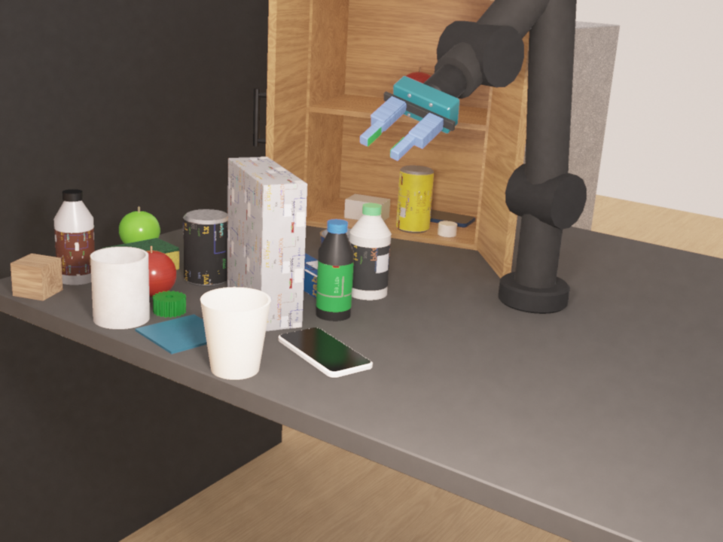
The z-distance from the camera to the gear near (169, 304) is one hundred thirty-two centimetres.
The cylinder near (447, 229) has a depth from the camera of one hundred seventy-five centimetres.
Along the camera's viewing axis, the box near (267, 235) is one hundred twenty-five centimetres out.
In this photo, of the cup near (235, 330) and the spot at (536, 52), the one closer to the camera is the cup near (235, 330).
